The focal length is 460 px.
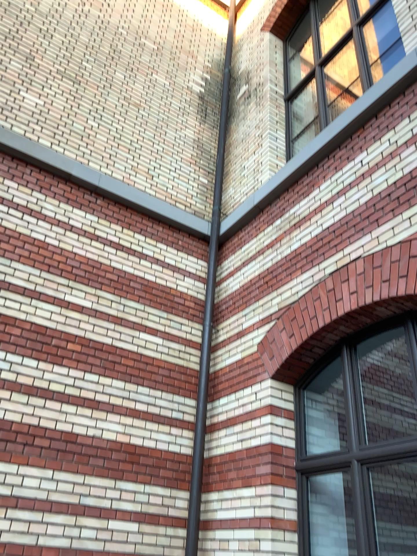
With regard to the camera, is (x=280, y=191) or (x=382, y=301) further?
(x=280, y=191)

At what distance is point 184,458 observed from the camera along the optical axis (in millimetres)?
4012

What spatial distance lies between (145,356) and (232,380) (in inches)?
32.3

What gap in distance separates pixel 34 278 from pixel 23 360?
0.72 meters

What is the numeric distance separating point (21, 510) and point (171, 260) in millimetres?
2586

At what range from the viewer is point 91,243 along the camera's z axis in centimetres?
439

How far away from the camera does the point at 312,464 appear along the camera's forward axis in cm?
322

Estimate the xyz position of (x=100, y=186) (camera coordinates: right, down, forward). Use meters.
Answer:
(-1.09, -0.86, 4.68)

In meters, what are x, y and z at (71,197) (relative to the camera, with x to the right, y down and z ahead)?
(-1.31, -0.72, 4.47)

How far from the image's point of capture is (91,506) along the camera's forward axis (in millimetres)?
3447

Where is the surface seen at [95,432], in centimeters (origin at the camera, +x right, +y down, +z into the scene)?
(-90, 128, 371)

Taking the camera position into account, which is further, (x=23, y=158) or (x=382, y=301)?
(x=23, y=158)

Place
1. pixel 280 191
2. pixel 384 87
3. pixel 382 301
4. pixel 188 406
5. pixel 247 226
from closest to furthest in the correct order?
1. pixel 382 301
2. pixel 384 87
3. pixel 188 406
4. pixel 280 191
5. pixel 247 226

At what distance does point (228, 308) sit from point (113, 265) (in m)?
1.22

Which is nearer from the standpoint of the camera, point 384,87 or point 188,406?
point 384,87

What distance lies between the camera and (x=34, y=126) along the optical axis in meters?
4.64

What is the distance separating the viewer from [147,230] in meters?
4.84

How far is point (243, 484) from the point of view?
3512 millimetres

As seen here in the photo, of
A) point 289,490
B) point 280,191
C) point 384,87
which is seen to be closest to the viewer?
point 289,490

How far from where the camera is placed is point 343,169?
379cm

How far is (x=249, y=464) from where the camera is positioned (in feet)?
11.6

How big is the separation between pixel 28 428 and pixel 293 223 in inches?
108

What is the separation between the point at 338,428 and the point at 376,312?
119 centimetres
